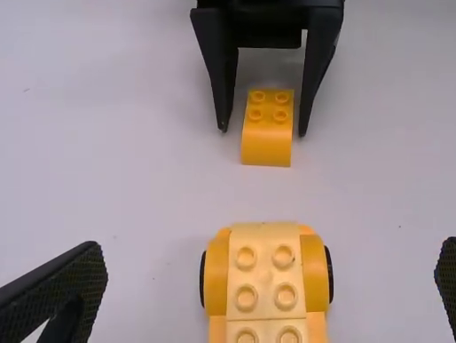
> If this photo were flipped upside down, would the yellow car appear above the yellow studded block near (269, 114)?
yes
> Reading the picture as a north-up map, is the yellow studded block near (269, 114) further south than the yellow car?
no
